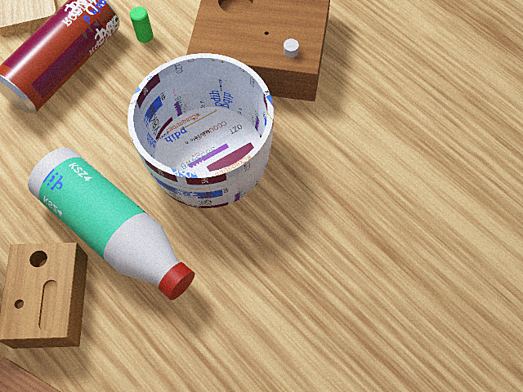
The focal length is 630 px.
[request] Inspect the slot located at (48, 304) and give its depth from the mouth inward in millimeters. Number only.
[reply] 4
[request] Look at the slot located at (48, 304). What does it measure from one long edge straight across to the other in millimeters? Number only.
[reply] 12
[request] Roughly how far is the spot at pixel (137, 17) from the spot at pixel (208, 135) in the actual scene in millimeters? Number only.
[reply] 142
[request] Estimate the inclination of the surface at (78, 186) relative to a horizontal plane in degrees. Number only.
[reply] 4
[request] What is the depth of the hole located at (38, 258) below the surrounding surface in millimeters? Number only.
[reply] 22
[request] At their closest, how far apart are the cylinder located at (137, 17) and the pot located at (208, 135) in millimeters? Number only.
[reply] 91
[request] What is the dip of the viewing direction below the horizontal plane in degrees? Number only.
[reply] 65
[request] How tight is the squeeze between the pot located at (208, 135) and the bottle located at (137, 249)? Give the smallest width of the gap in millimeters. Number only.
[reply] 27
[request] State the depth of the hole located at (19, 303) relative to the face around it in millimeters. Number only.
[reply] 7
